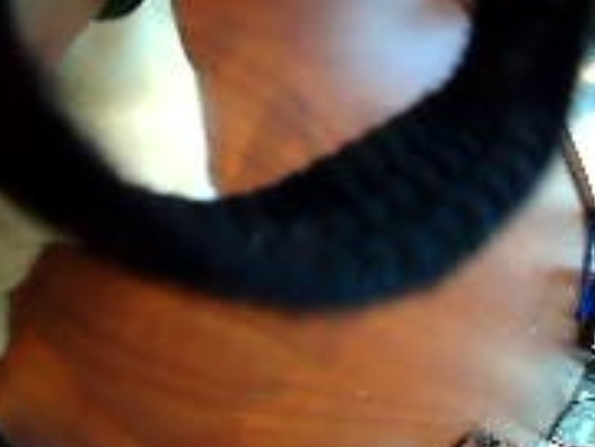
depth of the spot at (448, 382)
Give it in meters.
0.137 m

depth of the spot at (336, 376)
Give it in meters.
0.116 m

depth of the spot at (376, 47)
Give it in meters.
0.110 m

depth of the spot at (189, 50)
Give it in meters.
0.092 m

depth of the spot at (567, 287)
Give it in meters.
0.172 m

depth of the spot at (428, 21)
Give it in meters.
0.115 m

